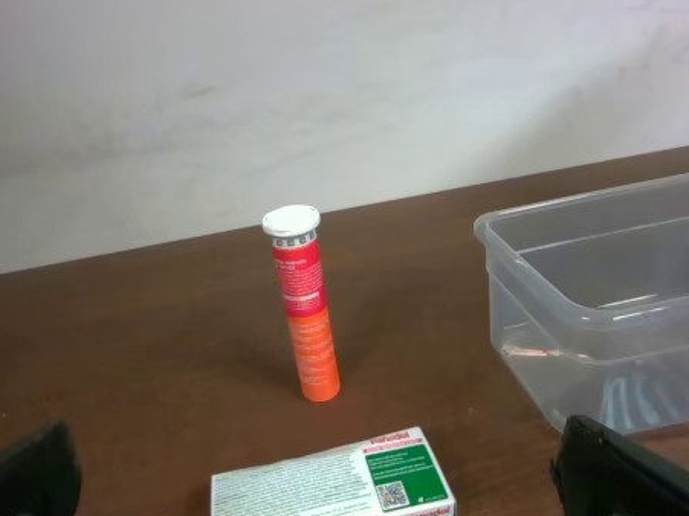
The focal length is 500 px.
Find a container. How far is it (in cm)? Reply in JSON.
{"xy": [624, 292], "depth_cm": 38.8}
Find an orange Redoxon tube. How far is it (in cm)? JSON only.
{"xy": [292, 222], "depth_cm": 28.6}
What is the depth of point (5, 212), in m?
0.583
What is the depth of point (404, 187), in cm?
63.7
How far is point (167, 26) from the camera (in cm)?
51.7
